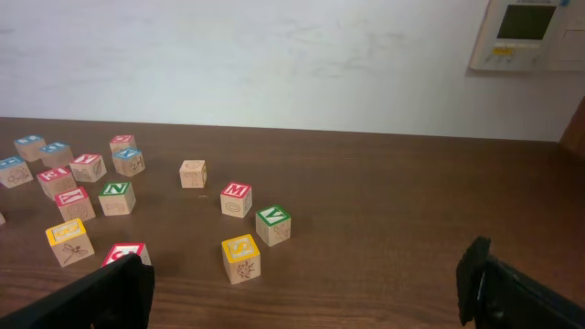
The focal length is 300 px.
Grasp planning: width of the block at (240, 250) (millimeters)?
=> 34 mm
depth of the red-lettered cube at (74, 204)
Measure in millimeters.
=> 343 mm
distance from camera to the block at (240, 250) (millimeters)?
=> 285 mm
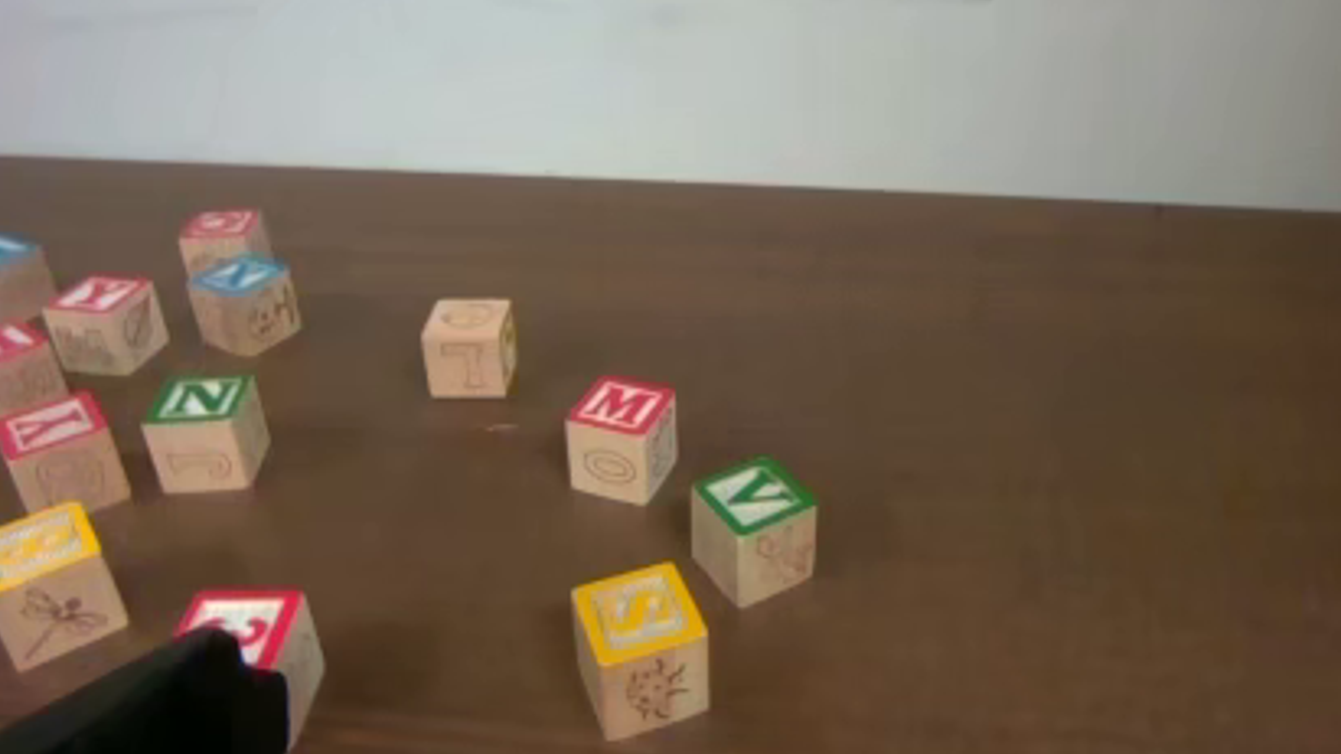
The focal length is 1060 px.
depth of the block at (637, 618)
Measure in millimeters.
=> 287 mm
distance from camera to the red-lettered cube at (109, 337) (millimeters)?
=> 429 mm
